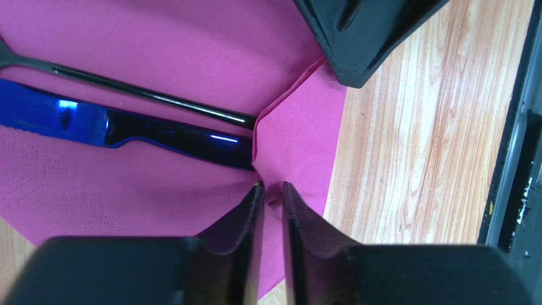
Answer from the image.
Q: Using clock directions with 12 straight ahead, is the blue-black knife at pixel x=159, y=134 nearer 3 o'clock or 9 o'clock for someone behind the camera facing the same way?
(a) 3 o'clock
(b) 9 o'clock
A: b
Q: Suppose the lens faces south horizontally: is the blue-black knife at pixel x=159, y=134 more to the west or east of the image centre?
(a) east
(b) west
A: a
